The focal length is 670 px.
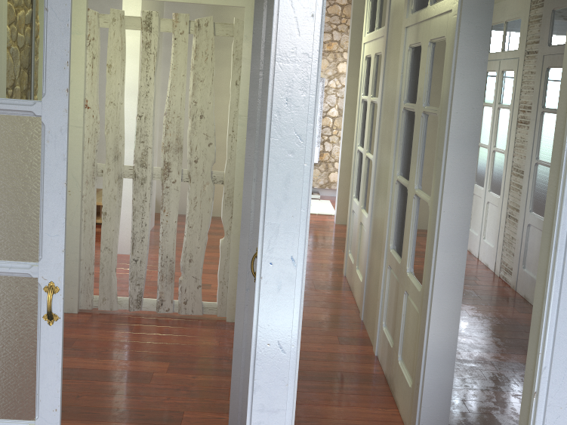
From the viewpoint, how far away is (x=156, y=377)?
12.6 ft

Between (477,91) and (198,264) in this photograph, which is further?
(198,264)

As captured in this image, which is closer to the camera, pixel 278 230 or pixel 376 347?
pixel 278 230

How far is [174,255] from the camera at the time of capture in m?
4.73

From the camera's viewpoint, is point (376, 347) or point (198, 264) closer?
point (376, 347)

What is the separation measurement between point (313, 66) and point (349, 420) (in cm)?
234

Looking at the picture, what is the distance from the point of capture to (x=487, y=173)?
6910 millimetres

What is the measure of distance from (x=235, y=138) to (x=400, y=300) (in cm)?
163

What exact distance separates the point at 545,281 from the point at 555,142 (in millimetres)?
394

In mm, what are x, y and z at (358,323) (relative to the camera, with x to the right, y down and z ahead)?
(546, 807, 4936)

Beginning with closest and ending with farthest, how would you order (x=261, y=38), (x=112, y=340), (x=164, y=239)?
(x=261, y=38)
(x=112, y=340)
(x=164, y=239)

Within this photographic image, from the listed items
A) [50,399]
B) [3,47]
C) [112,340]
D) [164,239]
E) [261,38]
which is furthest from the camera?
[164,239]

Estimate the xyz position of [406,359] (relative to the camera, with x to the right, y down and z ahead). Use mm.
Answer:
(652, 777, 3591)

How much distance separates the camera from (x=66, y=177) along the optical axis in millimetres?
1744

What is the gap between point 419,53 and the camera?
4.04m

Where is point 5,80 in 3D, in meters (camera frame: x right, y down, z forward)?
(-0.71, -0.34, 1.71)

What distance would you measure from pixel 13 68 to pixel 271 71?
66cm

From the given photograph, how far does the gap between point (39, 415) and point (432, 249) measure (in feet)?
6.11

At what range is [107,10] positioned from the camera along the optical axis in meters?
7.77

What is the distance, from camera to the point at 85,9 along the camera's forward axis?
4.34 metres

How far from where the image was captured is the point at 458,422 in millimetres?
3588

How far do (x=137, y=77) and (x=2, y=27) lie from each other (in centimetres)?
443

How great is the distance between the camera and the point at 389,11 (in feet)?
15.0
